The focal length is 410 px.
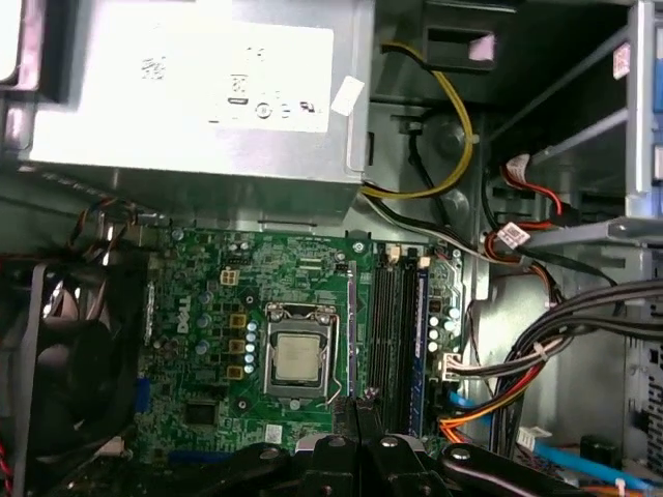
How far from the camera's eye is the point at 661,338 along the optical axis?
0.682 feet

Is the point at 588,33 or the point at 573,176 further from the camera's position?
the point at 573,176

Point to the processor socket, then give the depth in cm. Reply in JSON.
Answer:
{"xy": [295, 356], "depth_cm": 29.0}

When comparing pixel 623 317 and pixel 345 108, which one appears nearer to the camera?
pixel 345 108

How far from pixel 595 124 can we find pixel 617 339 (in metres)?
0.213

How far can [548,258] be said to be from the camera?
0.240 meters

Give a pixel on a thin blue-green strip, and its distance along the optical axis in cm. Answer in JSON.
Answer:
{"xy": [420, 342], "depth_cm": 28.2}

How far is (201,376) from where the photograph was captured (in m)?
0.293

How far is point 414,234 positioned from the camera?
310 mm

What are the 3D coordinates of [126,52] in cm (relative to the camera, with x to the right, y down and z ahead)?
(-8.0, -8.0, 16.0)

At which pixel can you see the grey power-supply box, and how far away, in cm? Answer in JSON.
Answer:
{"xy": [197, 93], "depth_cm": 16.0}

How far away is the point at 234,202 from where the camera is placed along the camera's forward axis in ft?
0.756

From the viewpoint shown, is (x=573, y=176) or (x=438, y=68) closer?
(x=438, y=68)

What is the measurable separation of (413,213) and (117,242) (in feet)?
0.677

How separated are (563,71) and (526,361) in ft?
0.567

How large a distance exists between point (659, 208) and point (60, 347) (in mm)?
253

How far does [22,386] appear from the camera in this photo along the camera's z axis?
0.150 m

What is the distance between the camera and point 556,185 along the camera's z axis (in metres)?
0.293

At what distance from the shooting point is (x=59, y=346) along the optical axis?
0.172m

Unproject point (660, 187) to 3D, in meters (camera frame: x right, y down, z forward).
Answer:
(0.131, -0.026, 0.161)
